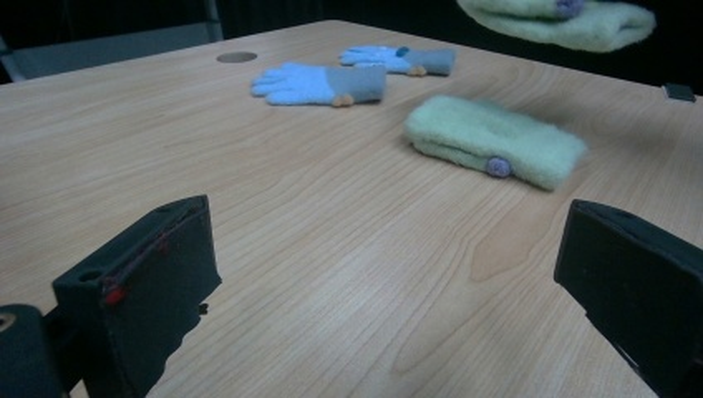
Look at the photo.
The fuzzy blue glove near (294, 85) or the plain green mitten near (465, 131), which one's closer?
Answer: the plain green mitten
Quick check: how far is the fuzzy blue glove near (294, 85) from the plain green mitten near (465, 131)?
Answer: 17.8 cm
